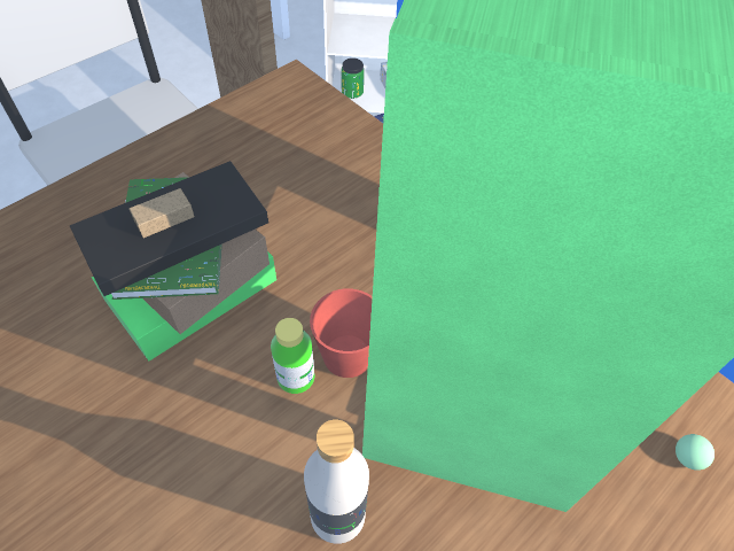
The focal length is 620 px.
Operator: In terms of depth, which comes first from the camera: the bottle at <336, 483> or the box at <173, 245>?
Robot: The bottle
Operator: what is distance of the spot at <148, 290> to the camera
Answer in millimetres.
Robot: About 691mm
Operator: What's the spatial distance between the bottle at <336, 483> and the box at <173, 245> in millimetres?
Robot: About 333mm
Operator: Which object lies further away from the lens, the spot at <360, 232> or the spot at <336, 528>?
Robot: The spot at <360, 232>
